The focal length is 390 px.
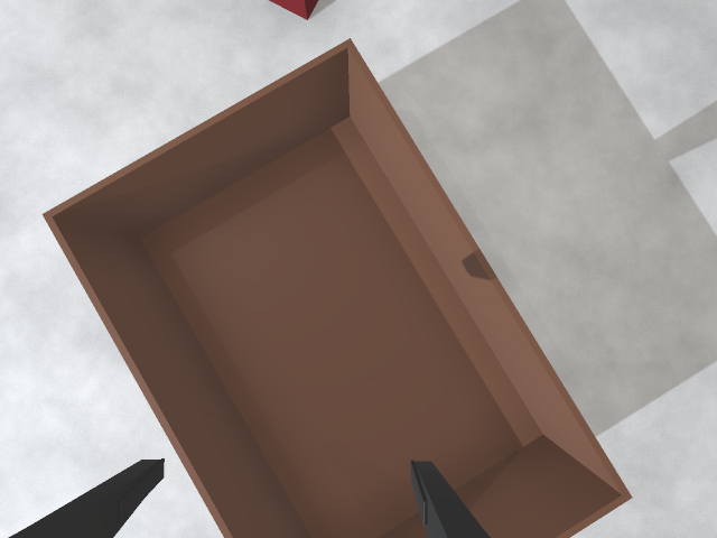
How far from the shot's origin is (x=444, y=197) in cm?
19.1

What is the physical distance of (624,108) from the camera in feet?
0.908

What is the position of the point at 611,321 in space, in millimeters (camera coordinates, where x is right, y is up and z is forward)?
(173, -36, 268)

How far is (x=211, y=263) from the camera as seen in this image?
0.265 meters

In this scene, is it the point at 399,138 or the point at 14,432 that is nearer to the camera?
the point at 399,138

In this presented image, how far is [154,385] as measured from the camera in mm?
190

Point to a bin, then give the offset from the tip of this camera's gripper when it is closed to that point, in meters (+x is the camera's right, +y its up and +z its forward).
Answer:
(327, 324), offset (0.004, 0.033, 0.125)

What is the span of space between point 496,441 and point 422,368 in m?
0.068

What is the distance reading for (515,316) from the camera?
188 mm

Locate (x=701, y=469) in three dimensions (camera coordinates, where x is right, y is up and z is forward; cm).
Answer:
(23.1, -13.5, 26.4)

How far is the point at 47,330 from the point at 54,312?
0.042ft

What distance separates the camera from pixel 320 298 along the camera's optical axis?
0.264 metres

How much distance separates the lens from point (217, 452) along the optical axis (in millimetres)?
209

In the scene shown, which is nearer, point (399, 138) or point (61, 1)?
point (399, 138)

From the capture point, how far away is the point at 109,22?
0.276 metres

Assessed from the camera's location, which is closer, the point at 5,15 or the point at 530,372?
the point at 530,372

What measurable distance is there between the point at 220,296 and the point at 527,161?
231mm

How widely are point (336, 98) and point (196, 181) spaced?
0.098m
